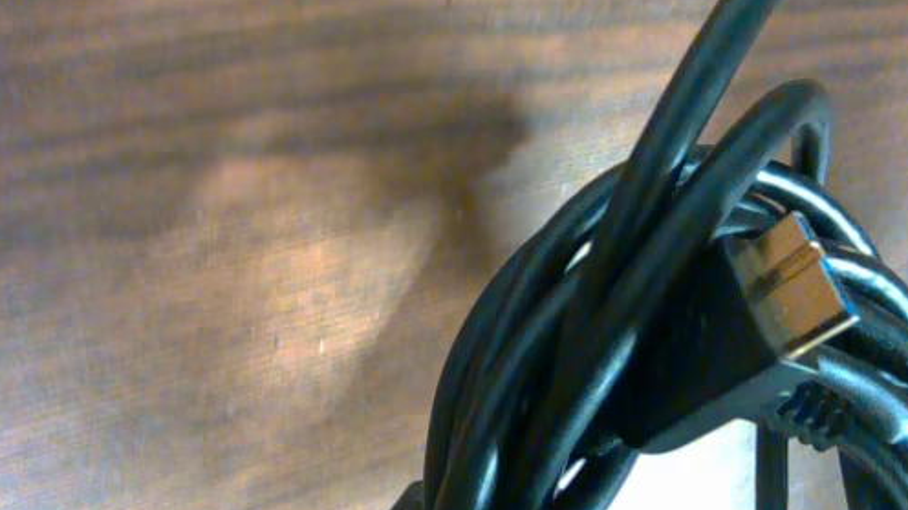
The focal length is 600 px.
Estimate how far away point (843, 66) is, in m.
0.179
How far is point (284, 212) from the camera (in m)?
0.125
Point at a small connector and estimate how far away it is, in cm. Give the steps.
Location: (758, 306)
Edges: (643, 450), (819, 244)
Size in the image = √((819 − 643)² + (450 − 244)²) = 271 px
Real size ≈ 3.5 cm
Depth = focal length × real size / size in the image = 600 × 3.5 / 271 = 7.7 cm
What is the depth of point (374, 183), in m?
0.131
